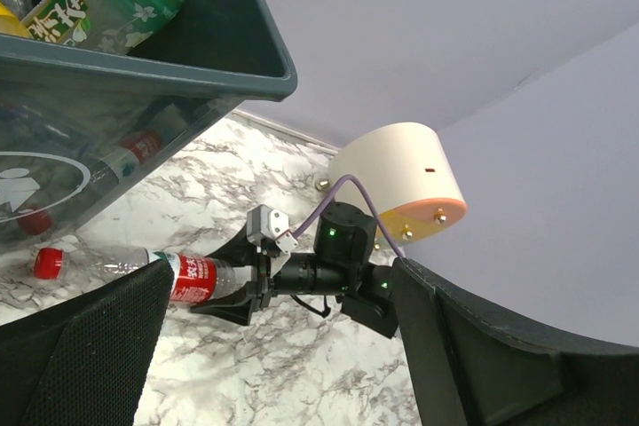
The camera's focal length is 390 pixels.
Would a rightward sideways sweep of the gripper, in the camera's view, be the direction that could clip the red-labelled bottle located at (208,280)?
No

To drag the red-labelled bottle located at (208,280) away from the red cap located at (48,264), should I pull it leftward in the picture?
No

Of the gripper's right or left sides in the wrist camera view, which one lacks the red cap located at (48,264)?
Right

